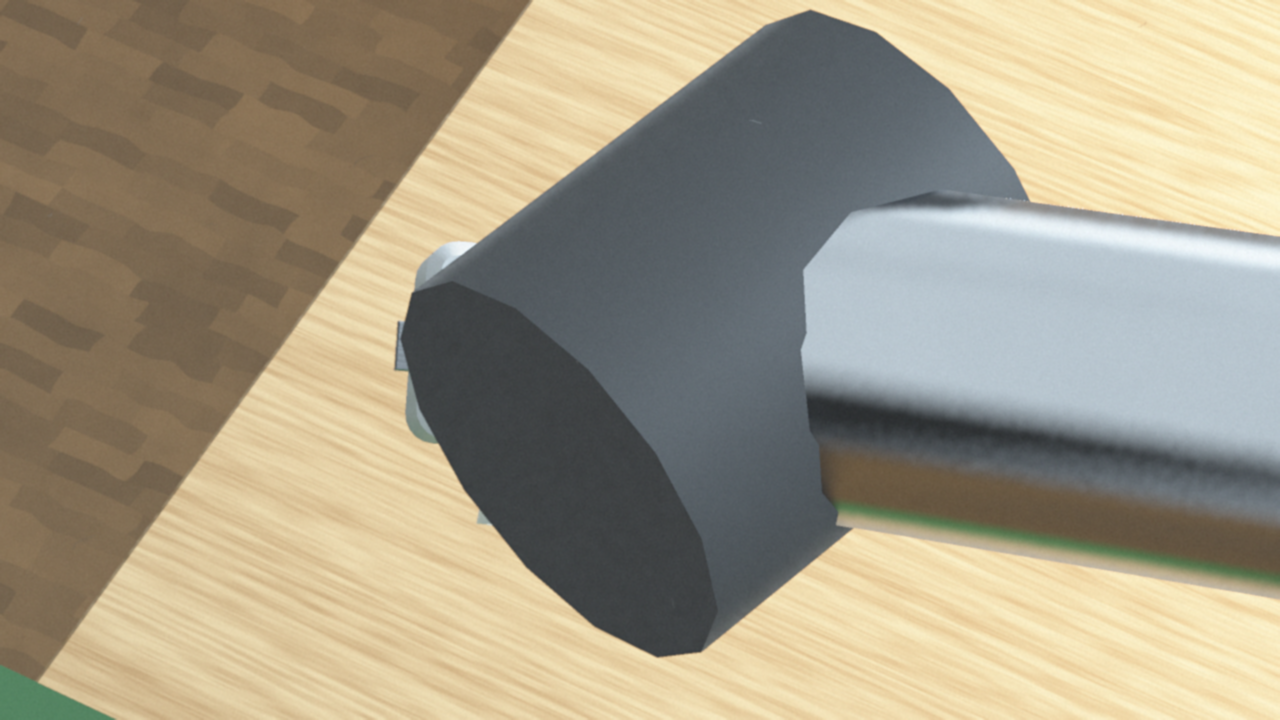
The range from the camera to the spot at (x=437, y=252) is 1.43 m.
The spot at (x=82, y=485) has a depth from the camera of 2.87 m.
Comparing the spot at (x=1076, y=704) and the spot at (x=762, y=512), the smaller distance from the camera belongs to the spot at (x=762, y=512).
